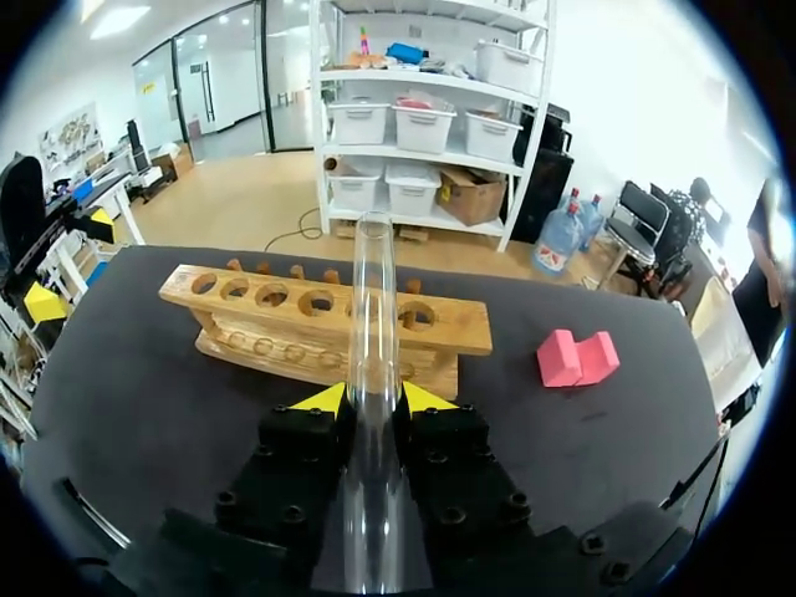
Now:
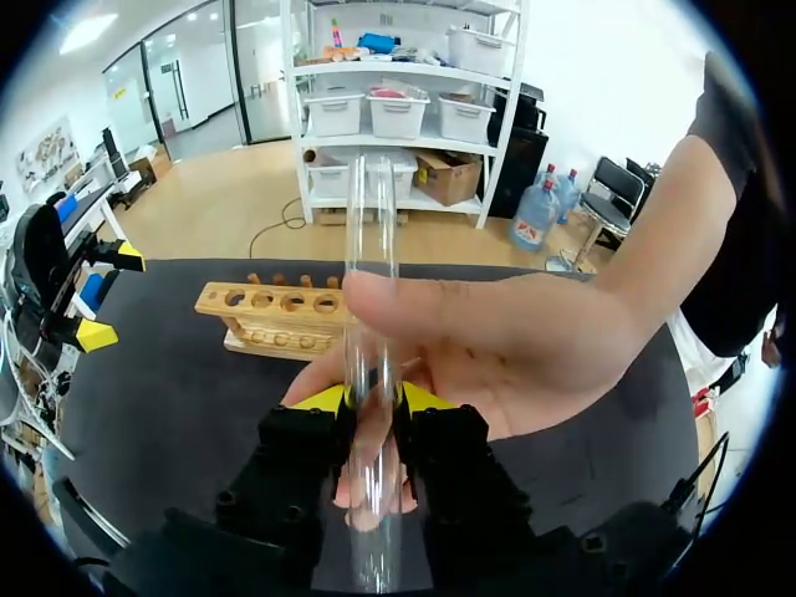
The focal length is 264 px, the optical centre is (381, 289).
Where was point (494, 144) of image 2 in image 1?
[520, 164]
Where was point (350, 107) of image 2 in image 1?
[374, 116]
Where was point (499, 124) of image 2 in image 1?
[525, 144]
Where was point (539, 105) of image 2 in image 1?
[565, 126]
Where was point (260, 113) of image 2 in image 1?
[285, 123]
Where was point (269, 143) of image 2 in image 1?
[292, 152]
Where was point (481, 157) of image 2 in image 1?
[506, 176]
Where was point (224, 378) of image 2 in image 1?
[191, 385]
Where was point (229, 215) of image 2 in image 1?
[245, 220]
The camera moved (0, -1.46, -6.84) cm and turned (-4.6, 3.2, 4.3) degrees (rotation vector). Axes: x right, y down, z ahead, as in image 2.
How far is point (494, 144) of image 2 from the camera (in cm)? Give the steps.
Same point in image 1: (520, 164)
Lens distortion: too large to triangulate
Depth by eye ≈ 125.6 cm
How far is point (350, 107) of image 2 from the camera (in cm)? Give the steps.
Same point in image 1: (374, 116)
Lens distortion: too large to triangulate
Depth by eye ≈ 107.5 cm
